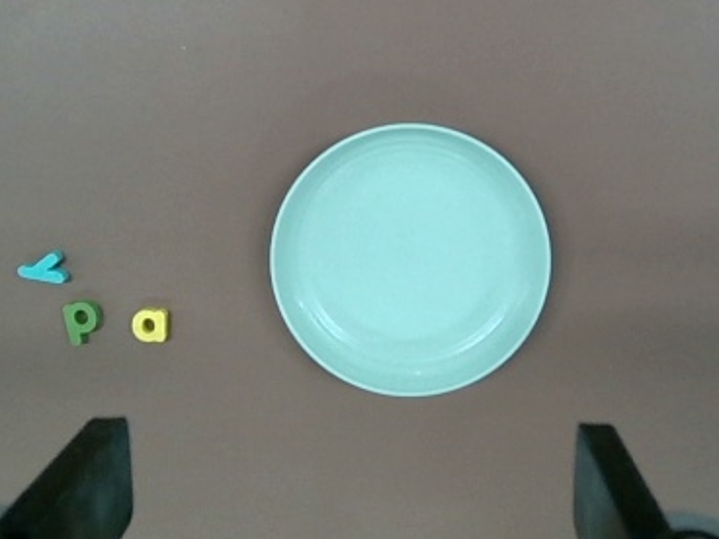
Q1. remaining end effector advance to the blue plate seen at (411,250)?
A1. Roughly 38.9 centimetres ahead of the tips.

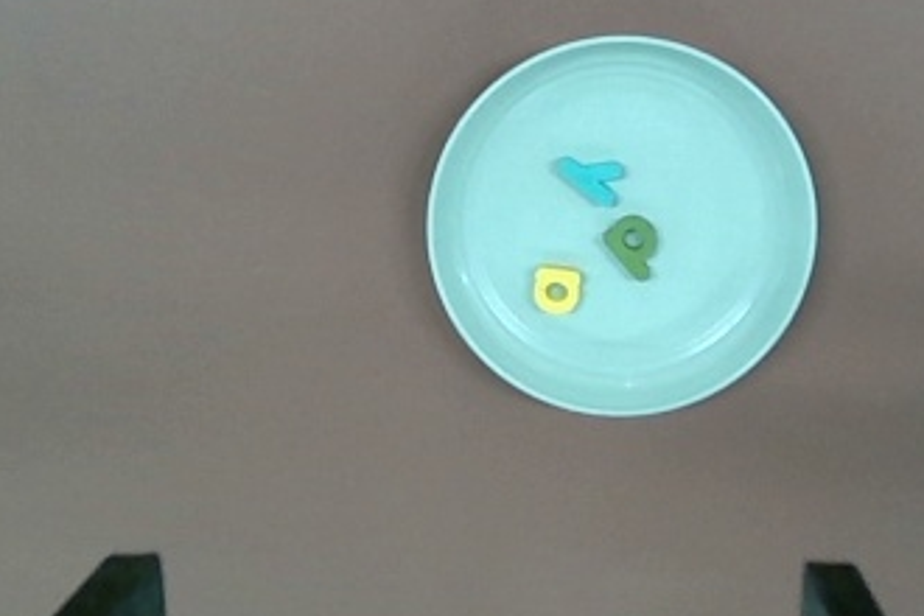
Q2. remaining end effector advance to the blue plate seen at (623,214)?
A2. Roughly 41.0 centimetres ahead of the tips.

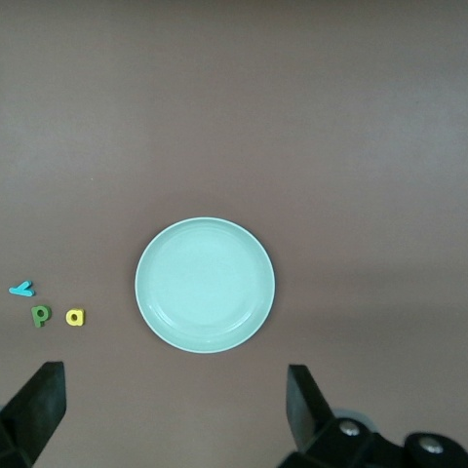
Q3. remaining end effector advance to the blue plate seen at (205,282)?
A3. Roughly 38.9 centimetres ahead of the tips.

